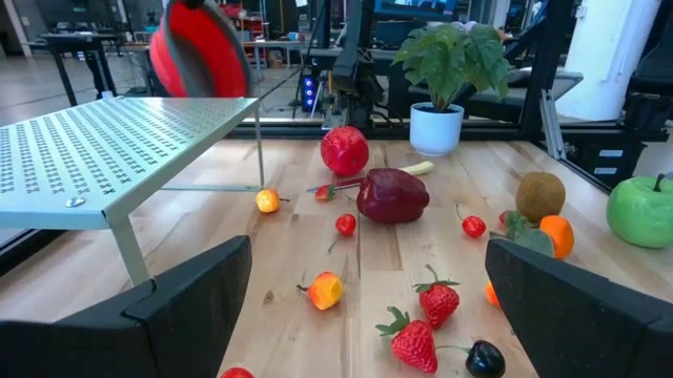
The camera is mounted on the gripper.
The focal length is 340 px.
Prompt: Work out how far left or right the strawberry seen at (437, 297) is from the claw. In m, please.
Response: Right 0.070 m

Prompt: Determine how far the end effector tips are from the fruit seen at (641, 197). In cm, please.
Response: Approximately 41.7 cm

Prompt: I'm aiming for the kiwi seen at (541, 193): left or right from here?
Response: Right

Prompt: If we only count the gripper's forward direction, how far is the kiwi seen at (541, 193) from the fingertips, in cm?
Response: Approximately 29.8 cm

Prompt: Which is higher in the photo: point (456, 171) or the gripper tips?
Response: Point (456, 171)

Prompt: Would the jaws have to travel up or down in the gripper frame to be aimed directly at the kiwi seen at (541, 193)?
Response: Down

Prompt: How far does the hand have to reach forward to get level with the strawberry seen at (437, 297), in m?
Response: Approximately 0.135 m

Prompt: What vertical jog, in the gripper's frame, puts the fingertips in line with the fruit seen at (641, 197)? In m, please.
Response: Down 0.078 m

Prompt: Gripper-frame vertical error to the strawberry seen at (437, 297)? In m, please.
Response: Down 0.121 m

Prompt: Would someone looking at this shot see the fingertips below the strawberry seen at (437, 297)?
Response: No

